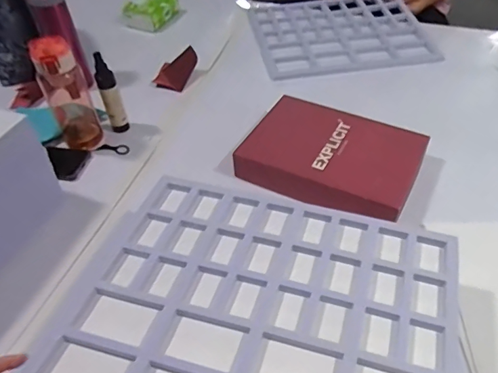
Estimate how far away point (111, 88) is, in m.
0.792
